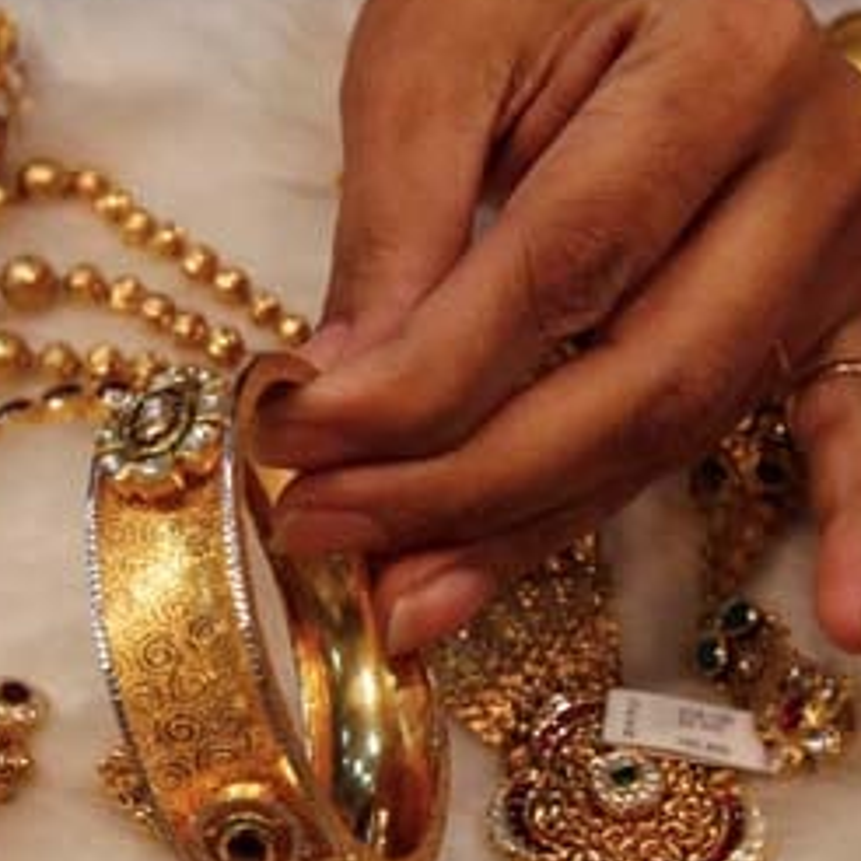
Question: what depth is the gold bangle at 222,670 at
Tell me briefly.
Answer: Looks like 484 millimeters.

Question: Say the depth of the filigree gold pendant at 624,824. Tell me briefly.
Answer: That's 556 millimeters.

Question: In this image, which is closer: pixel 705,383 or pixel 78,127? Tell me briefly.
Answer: Pixel 705,383 sits closer.

